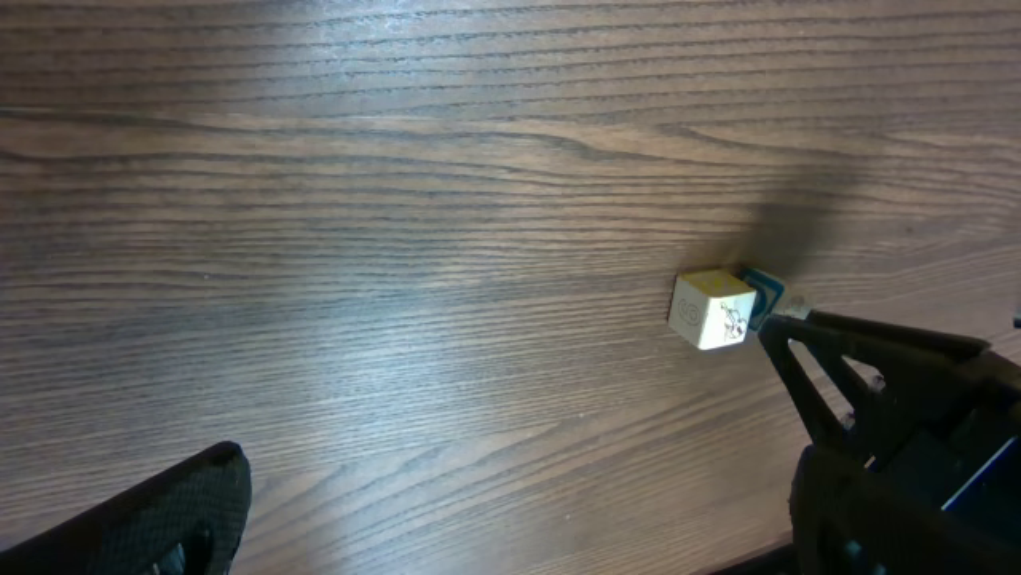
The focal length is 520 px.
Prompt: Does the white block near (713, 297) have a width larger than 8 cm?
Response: No

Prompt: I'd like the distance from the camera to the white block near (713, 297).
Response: Approx. 25.5 cm

